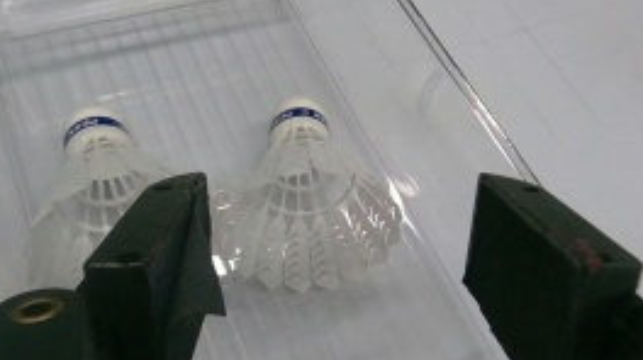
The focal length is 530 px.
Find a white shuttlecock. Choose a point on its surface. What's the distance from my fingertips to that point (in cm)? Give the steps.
Where the fingertips would meet: pixel (338, 225), depth ≈ 10.8 cm
White shuttlecock: pixel (308, 227), depth ≈ 22.1 cm
Ahead = object depth − fingertip depth = 22.1 − 10.8 = 11.3 cm
Right of the fingertips ≈ -0.8 cm
Down from the fingertips ≈ -0.4 cm
Straight-line distance = √(ahead² + right² + down²) = √(11.3² + (-0.8)² + (-0.4)²) = 11.3 cm
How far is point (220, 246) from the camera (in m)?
0.216
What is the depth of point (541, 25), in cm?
30.8
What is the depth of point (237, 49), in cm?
26.8
